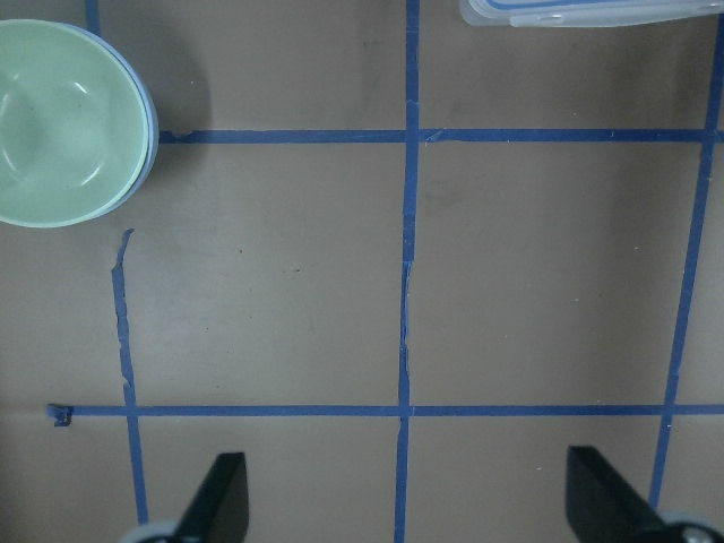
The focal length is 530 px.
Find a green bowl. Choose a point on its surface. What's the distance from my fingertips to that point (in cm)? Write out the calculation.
Where the fingertips would meet: at (403, 461), depth ≈ 16.0 cm
Green bowl: at (63, 123), depth ≈ 40.6 cm
Ahead = object depth - fingertip depth = 40.6 - 16.0 = 24.6 cm
Right of the fingertips ≈ -24.5 cm
Down from the fingertips ≈ -17.2 cm
Straight-line distance = sqrt(ahead^2 + right^2 + down^2) = sqrt(24.6^2 + (-24.5)^2 + (-17.2)^2) = 38.7 cm
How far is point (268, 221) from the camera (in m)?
0.44
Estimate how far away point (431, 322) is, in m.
0.46
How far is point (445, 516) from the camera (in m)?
0.50
